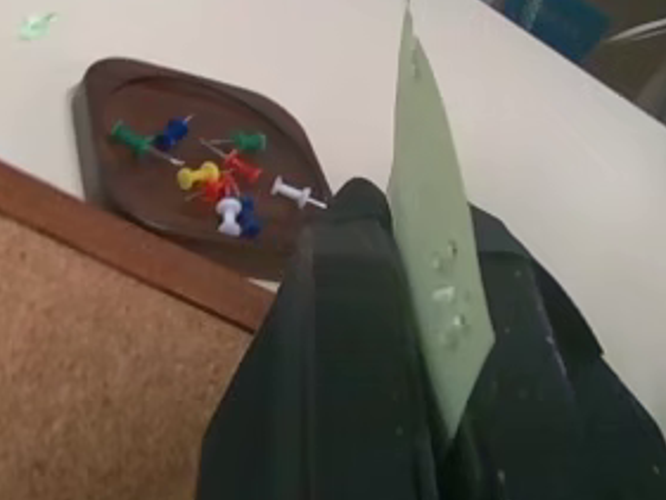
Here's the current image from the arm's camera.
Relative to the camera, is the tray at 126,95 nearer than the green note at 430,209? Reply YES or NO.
NO
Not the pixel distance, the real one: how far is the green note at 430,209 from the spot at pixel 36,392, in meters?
0.153 m
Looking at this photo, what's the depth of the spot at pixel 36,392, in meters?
0.208 m
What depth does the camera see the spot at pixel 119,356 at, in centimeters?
22.9 cm
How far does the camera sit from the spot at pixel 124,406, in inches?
8.6 in
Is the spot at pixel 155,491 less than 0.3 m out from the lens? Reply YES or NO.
YES
